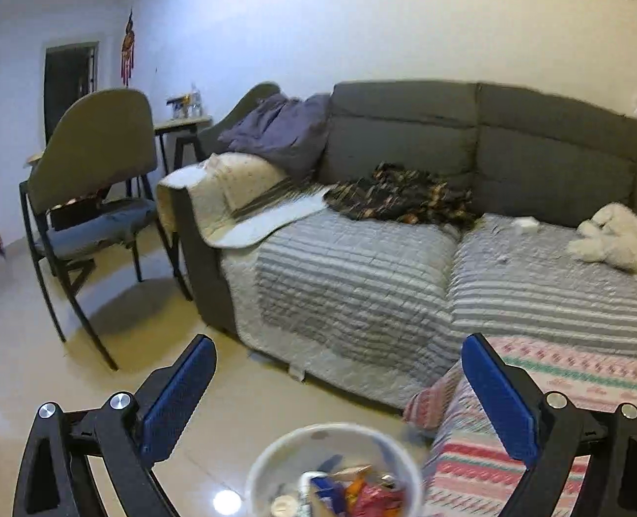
Which is the more faraway one, point x=477, y=294 or the blue wrapper near x=328, y=488?
Point x=477, y=294 is further.

Which is the more faraway one, the red can near x=374, y=505 or the chair near x=90, y=189?
The chair is further.

Which is the more faraway one, the white trash bin near x=262, y=464 or point x=445, y=274?
Point x=445, y=274 is further.

Which is the more faraway one, the patterned tablecloth near x=581, y=395 or point x=446, y=72?
Point x=446, y=72 is further.

Which is the more faraway one, point x=345, y=260 or point x=289, y=415?
Point x=289, y=415 is further.

Which is the more faraway one, point x=353, y=269 or point x=230, y=17?
Point x=230, y=17 is further.

